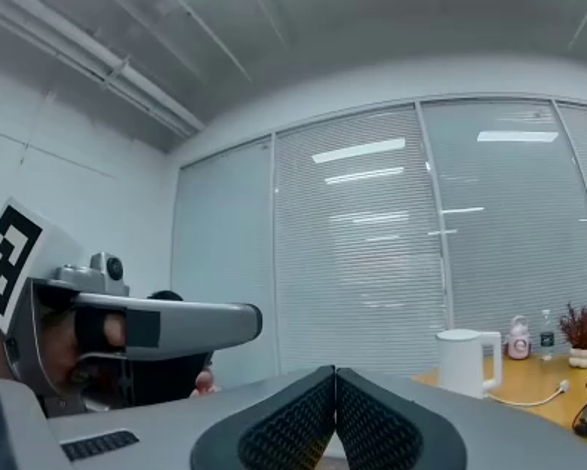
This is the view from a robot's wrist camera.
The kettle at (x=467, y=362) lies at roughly 446 mm from the camera.
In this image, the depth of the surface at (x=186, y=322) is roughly 115 mm.
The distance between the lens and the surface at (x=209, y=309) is 128 mm.
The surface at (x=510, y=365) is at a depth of 568 mm.
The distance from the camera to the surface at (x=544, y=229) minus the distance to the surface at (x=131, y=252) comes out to -1000 mm.
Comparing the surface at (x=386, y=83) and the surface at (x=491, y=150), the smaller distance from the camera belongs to the surface at (x=491, y=150).
